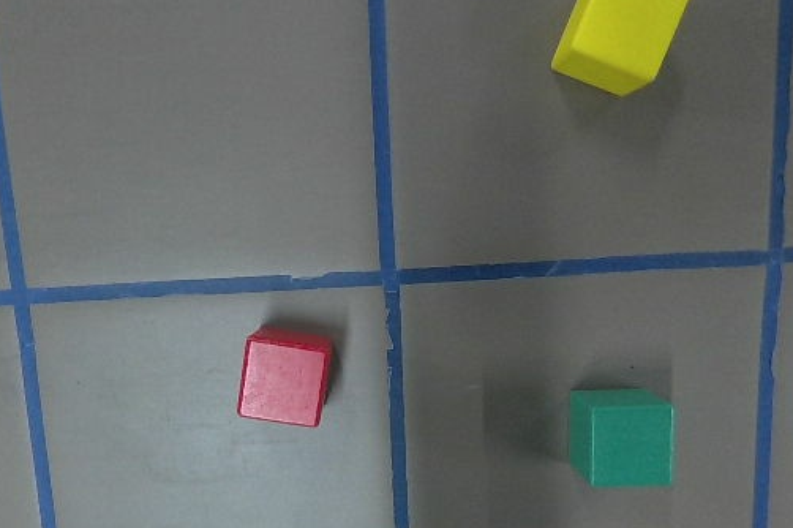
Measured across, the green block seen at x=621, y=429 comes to 0.059 meters.
